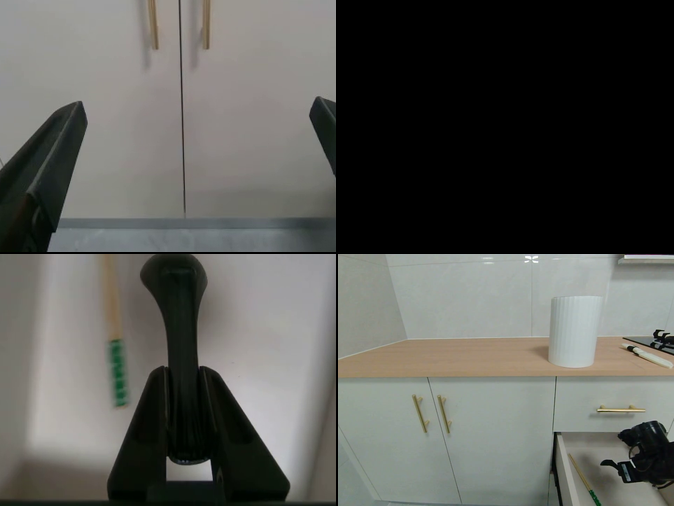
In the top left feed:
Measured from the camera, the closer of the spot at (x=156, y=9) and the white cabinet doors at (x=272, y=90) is the spot at (x=156, y=9).
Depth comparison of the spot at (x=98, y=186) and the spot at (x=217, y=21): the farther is the spot at (x=98, y=186).
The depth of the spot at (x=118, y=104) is 56.9 centimeters.
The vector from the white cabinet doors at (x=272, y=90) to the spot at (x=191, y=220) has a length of 45.3 centimeters.
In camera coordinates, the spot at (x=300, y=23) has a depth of 47.2 centimeters.
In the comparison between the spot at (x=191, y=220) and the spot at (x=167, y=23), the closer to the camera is the spot at (x=167, y=23).
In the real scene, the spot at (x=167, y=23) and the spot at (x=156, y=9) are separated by 2.7 centimeters, point to point.
